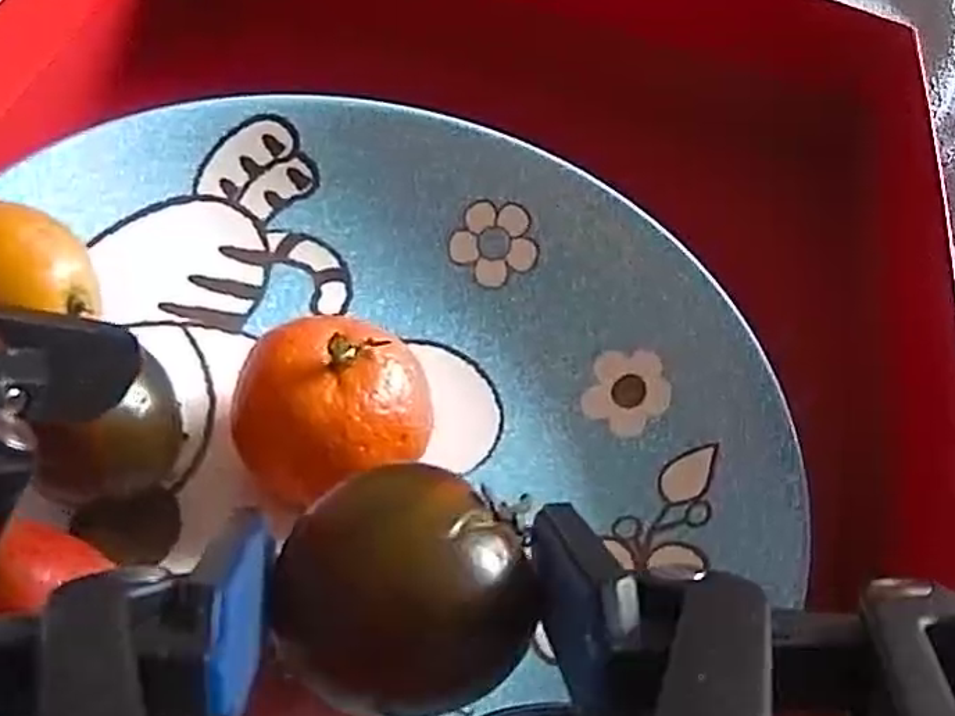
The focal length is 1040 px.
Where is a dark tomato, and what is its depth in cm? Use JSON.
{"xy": [400, 580], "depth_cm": 12.2}
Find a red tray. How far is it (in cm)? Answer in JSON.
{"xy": [755, 111], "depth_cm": 29.2}
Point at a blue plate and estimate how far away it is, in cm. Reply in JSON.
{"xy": [593, 373], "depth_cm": 24.1}
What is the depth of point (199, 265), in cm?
25.7
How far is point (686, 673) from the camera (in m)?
0.08
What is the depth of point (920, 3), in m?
0.38
